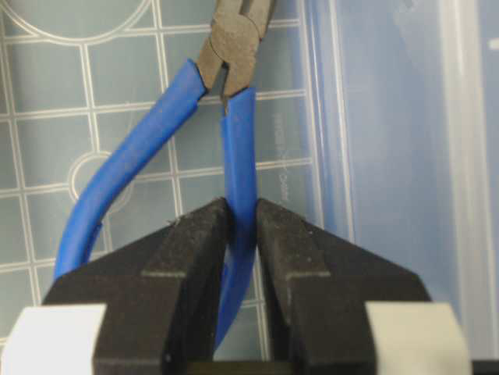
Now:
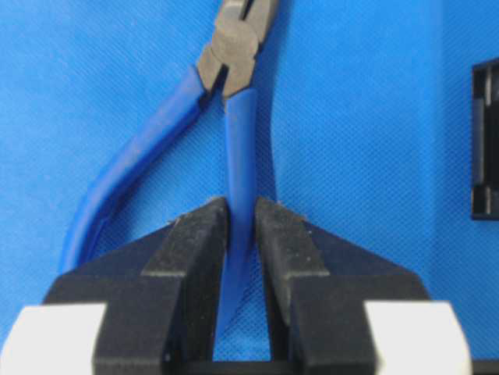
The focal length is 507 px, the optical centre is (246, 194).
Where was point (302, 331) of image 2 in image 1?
on the gripper
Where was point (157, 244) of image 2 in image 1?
on the gripper
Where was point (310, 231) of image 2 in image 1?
on the gripper
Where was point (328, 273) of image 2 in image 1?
on the gripper
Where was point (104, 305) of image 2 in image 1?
on the gripper
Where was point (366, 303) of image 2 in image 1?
on the gripper
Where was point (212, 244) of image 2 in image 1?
on the gripper
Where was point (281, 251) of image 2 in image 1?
on the gripper
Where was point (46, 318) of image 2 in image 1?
on the gripper
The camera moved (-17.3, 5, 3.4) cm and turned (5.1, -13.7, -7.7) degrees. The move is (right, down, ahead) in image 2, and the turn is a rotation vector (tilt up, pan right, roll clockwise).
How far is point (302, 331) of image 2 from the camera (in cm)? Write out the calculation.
Match in image 1: it moves with the camera, so can't triangulate
Depth by eye ≈ 7.0 cm
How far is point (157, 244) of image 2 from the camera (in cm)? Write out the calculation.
Match in image 1: it moves with the camera, so can't triangulate
Depth by eye ≈ 10.5 cm
